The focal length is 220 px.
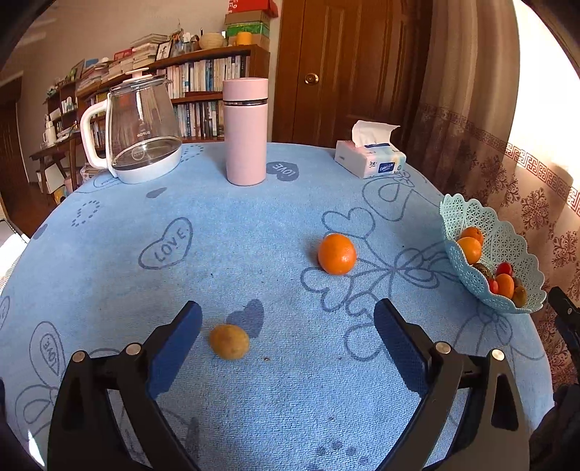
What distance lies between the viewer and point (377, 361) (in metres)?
0.15

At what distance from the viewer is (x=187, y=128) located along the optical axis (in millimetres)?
1128

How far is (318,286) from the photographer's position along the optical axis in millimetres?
204

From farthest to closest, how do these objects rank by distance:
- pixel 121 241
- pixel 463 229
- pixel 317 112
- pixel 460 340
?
pixel 317 112, pixel 463 229, pixel 121 241, pixel 460 340

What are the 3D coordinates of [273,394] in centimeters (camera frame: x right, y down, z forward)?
(-1.0, 10.7, 12.7)

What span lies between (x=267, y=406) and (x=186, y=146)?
513 mm

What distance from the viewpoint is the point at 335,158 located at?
438mm

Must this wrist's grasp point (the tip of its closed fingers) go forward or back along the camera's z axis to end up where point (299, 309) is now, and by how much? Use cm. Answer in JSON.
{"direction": "forward", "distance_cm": 5.3}

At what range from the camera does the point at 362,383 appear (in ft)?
0.44

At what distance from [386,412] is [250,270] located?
17.5cm

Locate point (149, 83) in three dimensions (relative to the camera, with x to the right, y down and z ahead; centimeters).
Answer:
(-23.1, -26.0, 24.9)

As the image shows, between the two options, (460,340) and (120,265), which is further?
(120,265)

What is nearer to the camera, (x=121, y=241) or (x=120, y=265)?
(x=120, y=265)

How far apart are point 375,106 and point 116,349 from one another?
1.38m

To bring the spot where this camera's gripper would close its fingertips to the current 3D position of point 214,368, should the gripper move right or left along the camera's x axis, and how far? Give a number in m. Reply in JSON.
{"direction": "left", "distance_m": 0.053}

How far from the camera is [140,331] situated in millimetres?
146

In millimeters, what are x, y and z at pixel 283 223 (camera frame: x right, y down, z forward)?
(-5, -19, 267)

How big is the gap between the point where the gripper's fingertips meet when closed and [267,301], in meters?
0.06

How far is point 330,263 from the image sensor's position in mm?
203

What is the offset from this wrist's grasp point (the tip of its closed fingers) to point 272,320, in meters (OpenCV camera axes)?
(-0.012, 0.032, 0.043)

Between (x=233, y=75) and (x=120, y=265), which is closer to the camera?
(x=120, y=265)

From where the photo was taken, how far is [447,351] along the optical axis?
6.0 centimetres

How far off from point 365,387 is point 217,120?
1.30m

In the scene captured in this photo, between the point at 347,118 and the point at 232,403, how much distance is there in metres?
1.32

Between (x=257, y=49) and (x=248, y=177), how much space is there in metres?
0.92

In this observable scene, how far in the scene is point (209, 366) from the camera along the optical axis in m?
0.14

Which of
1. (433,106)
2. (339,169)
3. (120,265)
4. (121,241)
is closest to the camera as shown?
(120,265)
